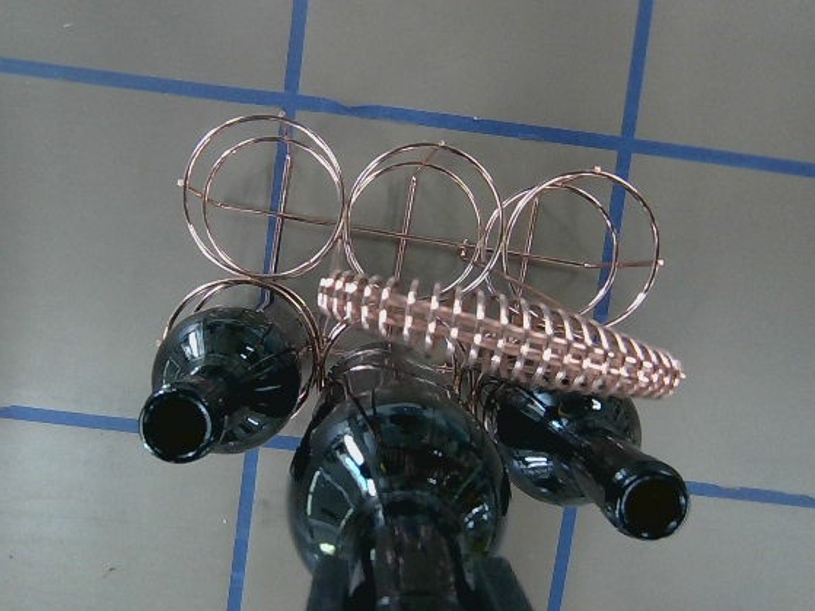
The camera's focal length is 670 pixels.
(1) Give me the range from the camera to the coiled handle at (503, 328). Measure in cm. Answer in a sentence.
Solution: Looking through the camera, the coiled handle at (503, 328) is about 15.7 centimeters away.
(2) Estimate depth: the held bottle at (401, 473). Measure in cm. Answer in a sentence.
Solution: Measured from the camera, the held bottle at (401, 473) is 19.2 centimeters away.
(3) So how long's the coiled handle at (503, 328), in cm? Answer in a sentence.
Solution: The overall length of the coiled handle at (503, 328) works out to 9.3 centimeters.
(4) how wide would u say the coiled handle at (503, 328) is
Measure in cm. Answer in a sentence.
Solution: For the coiled handle at (503, 328), the width is 1.8 centimeters.
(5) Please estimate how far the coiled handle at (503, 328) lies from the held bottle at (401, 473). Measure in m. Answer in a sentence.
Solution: The coiled handle at (503, 328) and the held bottle at (401, 473) sit about 0.058 meters from each other.
